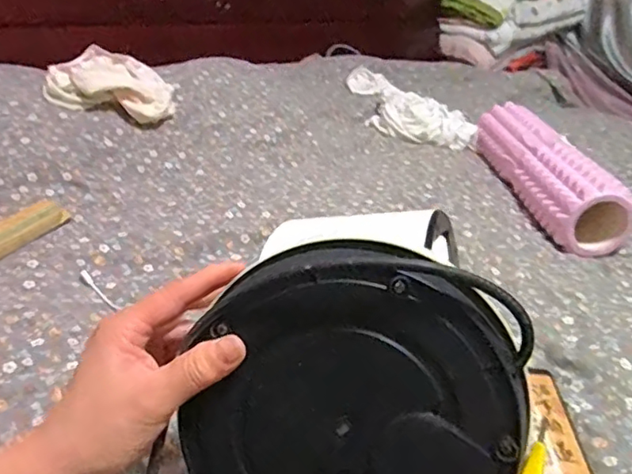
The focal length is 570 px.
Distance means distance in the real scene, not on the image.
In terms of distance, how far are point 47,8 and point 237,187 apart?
711 mm

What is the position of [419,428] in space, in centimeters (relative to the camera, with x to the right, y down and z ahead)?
(5.6, 10.5, 31.3)

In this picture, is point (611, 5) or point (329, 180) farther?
point (611, 5)

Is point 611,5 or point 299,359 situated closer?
point 299,359

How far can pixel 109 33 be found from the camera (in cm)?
134.5

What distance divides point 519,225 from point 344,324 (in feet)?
2.325

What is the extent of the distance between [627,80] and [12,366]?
250.7 centimetres

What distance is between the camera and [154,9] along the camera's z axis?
1386 millimetres

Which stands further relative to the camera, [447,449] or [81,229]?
[81,229]

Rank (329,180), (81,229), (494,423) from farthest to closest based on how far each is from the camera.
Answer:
(329,180) > (81,229) > (494,423)

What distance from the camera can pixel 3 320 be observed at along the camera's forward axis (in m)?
0.581

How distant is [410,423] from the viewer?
12.34 inches

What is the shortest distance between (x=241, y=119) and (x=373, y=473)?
854mm

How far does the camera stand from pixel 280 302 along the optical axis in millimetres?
314

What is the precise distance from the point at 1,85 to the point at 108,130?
222mm

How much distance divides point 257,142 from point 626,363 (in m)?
0.692

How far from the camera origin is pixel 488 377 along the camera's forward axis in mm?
304

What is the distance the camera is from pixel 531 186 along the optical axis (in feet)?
3.289

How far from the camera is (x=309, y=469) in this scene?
326 millimetres

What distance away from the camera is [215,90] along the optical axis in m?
1.112

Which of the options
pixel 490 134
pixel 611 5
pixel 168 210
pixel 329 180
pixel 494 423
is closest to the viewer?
pixel 494 423

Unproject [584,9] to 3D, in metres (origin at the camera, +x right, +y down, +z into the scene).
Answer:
(1.104, -0.937, 2.316)

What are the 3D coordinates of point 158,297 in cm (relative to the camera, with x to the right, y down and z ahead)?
(-9.1, 3.5, 33.0)
